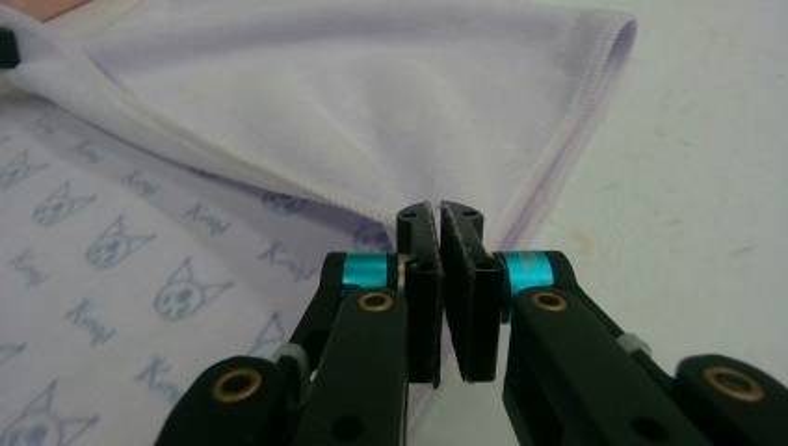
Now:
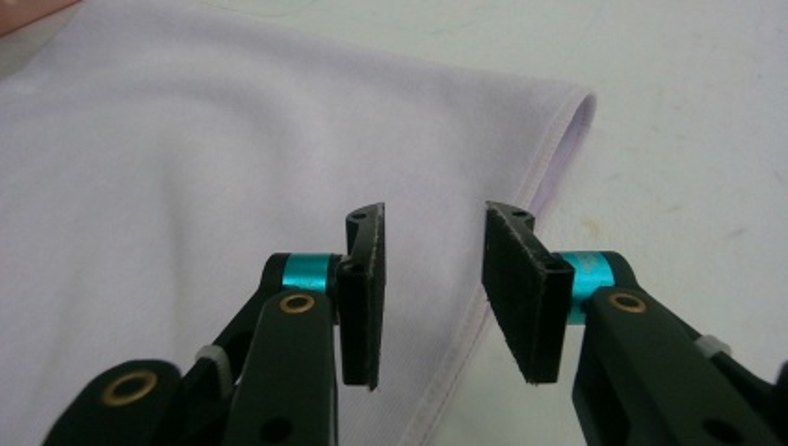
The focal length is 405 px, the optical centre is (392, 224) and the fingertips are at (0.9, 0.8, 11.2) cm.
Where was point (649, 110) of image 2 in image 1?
[654, 113]
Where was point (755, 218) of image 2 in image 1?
[764, 234]
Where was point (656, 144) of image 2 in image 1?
[660, 150]
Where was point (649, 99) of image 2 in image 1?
[655, 101]
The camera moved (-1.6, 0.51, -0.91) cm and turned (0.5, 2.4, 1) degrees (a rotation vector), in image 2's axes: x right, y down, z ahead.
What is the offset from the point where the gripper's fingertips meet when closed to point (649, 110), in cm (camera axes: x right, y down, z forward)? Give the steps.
Match in image 1: (654, 113)
Lens distortion: small
Without the rotation = (654, 113) rotated by (-0.5, -2.4, -1) degrees = (628, 115)
Shift in x = 628 − 649 = -21 px
Pixels from centre = 628 − 392 = 236 px
Depth = (focal length × move right − pixels from centre × move ahead) / shift = (405 × (-1.6) − 236 × (-0.91)) / (-21) = (-648 − (-214.76)) / (-21) = -433.24 / (-21) = 20.6 cm
Right of the camera = (x − centre x) × depth / focal length = (649 − 392) × 20.6 / 405 = 13.1 cm
Down from the camera = (y − centre y) × depth / focal length = (110 − 224) × 20.6 / 405 = -5.8 cm
Offset = (right, down, depth) − fingertips = (13.1, -5.8, 20.6) − (0.9, 0.8, 11.2) = (12.2, -6.6, 9.4) cm
Between the fingers? no
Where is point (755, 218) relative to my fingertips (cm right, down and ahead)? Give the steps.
Match in image 1: (764, 234)
Lens distortion: small
Without the rotation = (764, 234) rotated by (-0.5, -2.4, -1) degrees = (734, 231)
Shift in x = 734 − 755 = -21 px
Pixels from centre = 734 − 392 = 342 px
Depth = (focal length × move right − pixels from centre × move ahead) / shift = (405 × (-1.6) − 342 × (-0.91)) / (-21) = (-648 − (-311.22)) / (-21) = -336.78 / (-21) = 16.0 cm
Right of the camera ≈ 14.5 cm
Down from the camera ≈ -0.2 cm
Offset = (right, down, depth) − fingertips = (14.5, -0.2, 16.0) − (0.9, 0.8, 11.2) = (13.6, -1.0, 4.8) cm
Between the fingers? no
